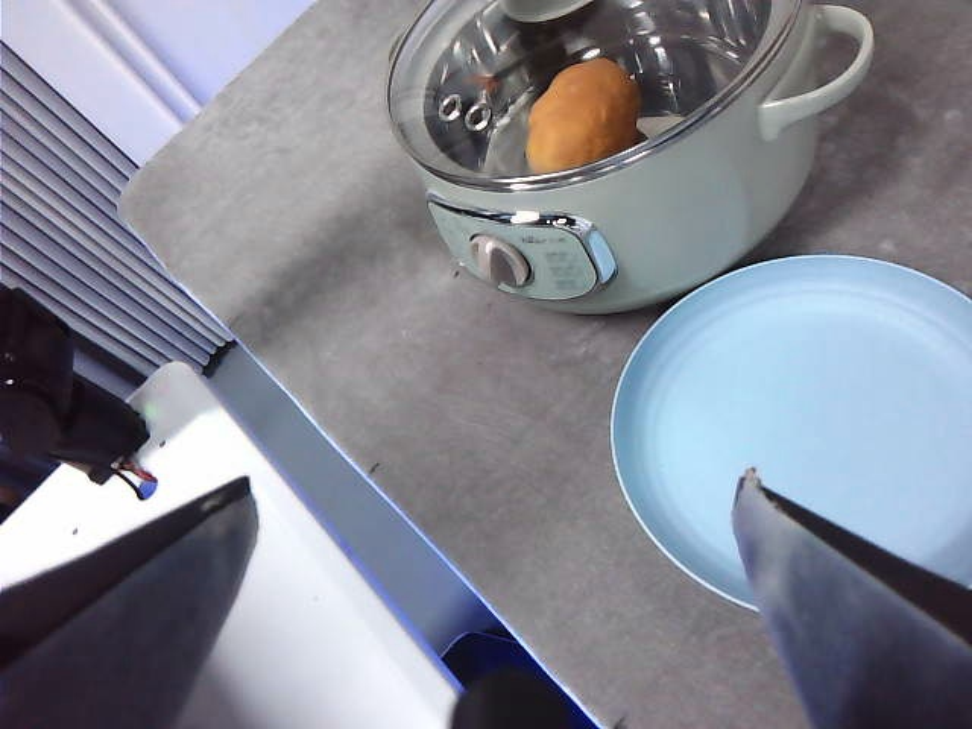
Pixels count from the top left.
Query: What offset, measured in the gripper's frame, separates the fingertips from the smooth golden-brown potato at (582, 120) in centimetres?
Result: 4.9 centimetres to the right; 5.9 centimetres up; 30.4 centimetres forward
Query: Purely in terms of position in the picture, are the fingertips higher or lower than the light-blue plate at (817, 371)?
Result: lower
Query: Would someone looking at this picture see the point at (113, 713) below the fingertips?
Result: yes
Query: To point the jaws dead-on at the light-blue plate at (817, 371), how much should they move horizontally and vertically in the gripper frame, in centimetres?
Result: 17.5 centimetres to the right; 6.8 centimetres down
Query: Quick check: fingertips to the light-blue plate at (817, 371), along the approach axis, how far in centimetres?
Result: 23.3 centimetres
